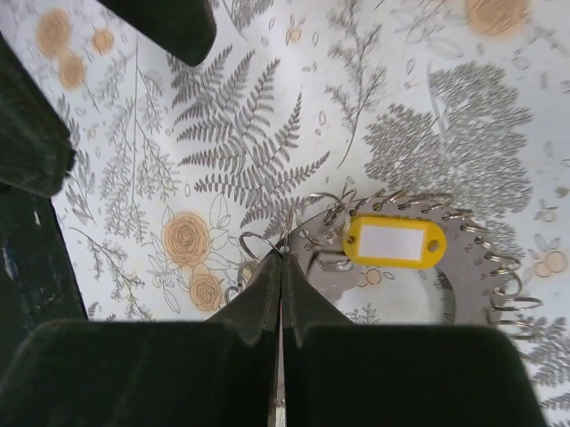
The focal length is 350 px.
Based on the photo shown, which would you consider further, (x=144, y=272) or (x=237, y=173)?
(x=144, y=272)

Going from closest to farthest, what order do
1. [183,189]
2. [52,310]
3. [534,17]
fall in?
[534,17], [183,189], [52,310]

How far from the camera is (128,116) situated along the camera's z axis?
0.270 meters

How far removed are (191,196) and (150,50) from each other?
0.117m

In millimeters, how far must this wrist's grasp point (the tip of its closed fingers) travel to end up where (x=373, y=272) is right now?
87

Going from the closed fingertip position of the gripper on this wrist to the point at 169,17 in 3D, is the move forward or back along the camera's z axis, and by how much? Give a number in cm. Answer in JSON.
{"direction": "back", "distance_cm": 5.6}

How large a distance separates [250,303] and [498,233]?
0.164 meters

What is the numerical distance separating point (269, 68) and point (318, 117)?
49 mm

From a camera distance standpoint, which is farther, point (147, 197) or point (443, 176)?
point (147, 197)

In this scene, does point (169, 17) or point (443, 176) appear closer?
point (169, 17)

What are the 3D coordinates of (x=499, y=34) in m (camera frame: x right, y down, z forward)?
(0.118, -0.101, 0.191)

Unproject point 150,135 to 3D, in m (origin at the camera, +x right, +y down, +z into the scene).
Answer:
(-0.103, -0.062, 0.264)

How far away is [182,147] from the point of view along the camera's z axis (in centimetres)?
25.6

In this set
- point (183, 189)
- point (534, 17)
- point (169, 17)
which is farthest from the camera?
point (183, 189)

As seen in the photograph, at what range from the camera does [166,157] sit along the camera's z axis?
0.854 ft

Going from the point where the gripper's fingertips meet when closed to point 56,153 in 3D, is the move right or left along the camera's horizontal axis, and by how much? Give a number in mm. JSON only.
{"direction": "left", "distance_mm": 32}

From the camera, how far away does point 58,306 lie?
0.300 metres

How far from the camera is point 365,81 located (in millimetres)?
214

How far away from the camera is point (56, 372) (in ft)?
0.101

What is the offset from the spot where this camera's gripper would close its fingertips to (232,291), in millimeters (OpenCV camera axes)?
(-36, 33, 96)

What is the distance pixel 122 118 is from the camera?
272 millimetres

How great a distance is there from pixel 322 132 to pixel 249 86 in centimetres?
6.1

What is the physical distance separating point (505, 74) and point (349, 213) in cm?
12.4

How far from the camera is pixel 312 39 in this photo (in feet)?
0.733

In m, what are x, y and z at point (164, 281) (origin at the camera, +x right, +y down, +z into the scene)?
(-0.091, 0.048, 0.263)

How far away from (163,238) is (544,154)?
0.814ft

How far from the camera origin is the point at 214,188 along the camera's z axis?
0.813 feet
